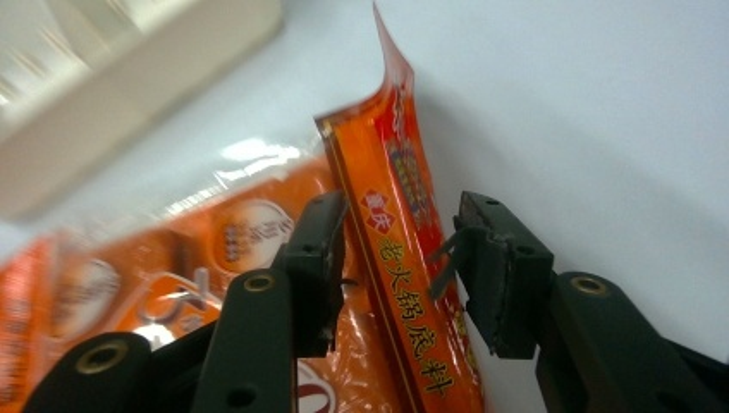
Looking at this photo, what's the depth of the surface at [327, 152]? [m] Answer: ~0.182 meters.
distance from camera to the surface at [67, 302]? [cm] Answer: ~16.0 centimeters.
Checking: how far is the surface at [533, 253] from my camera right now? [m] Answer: ~0.073 meters.
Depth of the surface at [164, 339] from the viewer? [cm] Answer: ~14.3 centimeters.
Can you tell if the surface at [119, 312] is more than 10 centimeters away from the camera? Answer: Yes.
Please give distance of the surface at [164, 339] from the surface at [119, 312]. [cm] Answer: ~2.7 centimeters.
